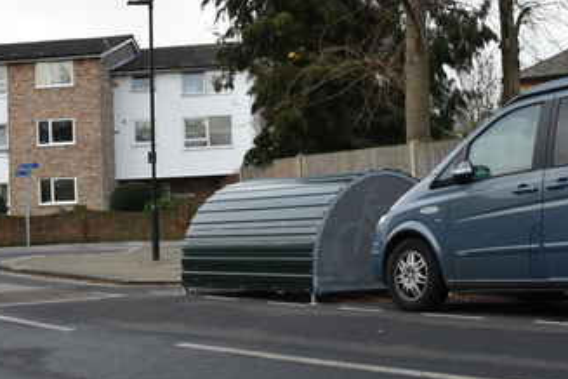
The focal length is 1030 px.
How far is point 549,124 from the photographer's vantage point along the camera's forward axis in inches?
389

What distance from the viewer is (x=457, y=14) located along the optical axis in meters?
25.7

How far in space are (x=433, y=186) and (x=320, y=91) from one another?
604 inches

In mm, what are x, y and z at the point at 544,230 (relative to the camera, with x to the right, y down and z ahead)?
(2509, 398, 9763)

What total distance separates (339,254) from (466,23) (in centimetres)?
1398

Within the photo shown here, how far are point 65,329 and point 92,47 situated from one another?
143 ft

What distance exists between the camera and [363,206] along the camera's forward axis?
13377 mm

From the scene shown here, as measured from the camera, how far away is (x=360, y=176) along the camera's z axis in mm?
13517

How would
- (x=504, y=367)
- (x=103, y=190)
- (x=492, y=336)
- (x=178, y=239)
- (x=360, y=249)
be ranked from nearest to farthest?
1. (x=504, y=367)
2. (x=492, y=336)
3. (x=360, y=249)
4. (x=178, y=239)
5. (x=103, y=190)

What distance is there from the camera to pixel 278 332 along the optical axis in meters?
10.0

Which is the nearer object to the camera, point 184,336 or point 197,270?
point 184,336

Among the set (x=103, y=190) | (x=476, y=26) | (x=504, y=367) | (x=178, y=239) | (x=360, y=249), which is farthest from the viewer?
(x=103, y=190)

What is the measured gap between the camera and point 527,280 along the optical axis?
10.0 m

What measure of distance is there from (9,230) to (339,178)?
32095mm

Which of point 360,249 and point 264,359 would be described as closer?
point 264,359

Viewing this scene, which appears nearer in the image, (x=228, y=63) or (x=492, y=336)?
(x=492, y=336)

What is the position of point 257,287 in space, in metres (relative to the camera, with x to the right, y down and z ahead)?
(-0.34, 1.32, 14.11)

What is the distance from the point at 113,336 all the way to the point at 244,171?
17.8m

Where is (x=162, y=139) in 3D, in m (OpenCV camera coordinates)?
(-6.27, -2.61, 54.86)

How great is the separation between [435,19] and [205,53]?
31.0m

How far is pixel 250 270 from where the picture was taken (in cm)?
1418

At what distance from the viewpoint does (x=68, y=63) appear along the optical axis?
53.5m

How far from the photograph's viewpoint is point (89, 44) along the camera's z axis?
179ft
